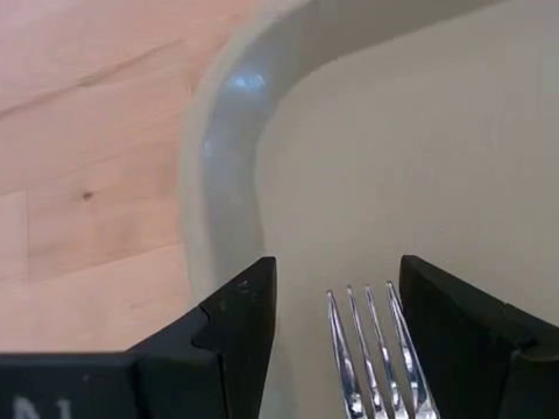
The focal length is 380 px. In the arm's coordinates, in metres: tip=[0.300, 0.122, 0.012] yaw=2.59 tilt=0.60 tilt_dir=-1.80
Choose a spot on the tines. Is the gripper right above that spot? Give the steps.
Tines: pixel (386, 363)
Where the gripper would land: (344, 280)
Offset right in the picture ≈ 0.013 m
Offset up in the picture ≈ -0.025 m
Picture right, in the arm's axes = (cos(yaw), sin(yaw)) = (cos(2.59), sin(2.59)) = (-0.852, 0.524)
Picture up, in the arm's axes = (-sin(yaw), cos(yaw)) = (-0.524, -0.852)
Move = offset right · picture right + offset up · picture up = 0.013 · (-0.852, 0.524) + (-0.025) · (-0.524, -0.852) = (0.002, 0.028) m
New position = tip + move = (0.300, 0.122) + (0.002, 0.028) = (0.302, 0.150) m
Length of the move = √(0.002² + 0.028²) = 0.028 m
Lined up (within 0.02 m)? 0.028 ≥ 0.02, so no
